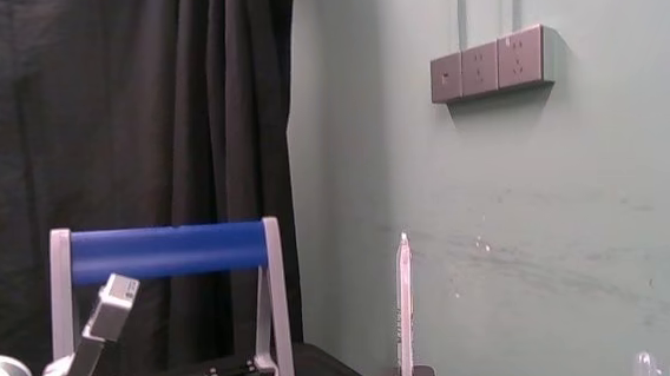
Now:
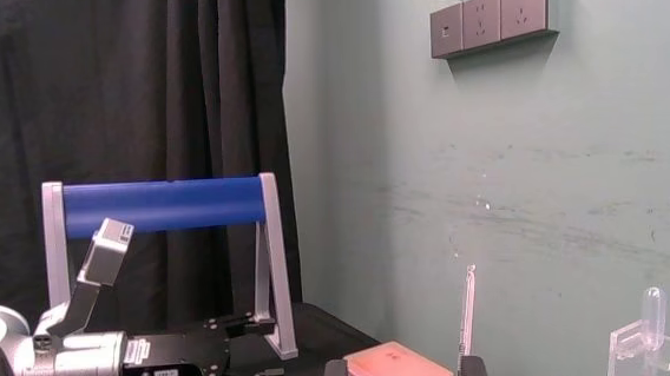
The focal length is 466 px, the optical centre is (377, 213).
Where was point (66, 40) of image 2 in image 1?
[79, 82]
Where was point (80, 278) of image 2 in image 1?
[85, 334]
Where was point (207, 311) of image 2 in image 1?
[207, 350]
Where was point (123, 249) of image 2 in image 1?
[128, 305]
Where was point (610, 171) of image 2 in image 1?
[607, 218]
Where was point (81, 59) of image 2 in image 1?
[93, 100]
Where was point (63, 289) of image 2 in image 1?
[66, 337]
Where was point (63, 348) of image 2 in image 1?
out of view
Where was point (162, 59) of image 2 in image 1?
[170, 100]
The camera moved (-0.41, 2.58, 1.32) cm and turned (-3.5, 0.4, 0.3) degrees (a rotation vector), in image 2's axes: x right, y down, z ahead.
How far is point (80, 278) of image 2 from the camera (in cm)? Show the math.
In image 1: (85, 334)
Lens distortion: small
Corrected for the turn = (85, 334) rotated by (3.5, -0.4, -0.3) degrees = (85, 306)
Shift in y = 306 - 278 = 28 px
Pixels from centre = 306 - 213 = 93 px
Depth = (focal length * move down - pixels from centre * move ahead) / shift = (466 * 2.58 - 93 * 1.32) / 28 = (1202.28 - 122.76) / 28 = 1079.52 / 28 = 38.6 cm
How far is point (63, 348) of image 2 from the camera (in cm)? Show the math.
In image 1: out of view, so can't triangulate
Estimated depth: about 41.4 cm
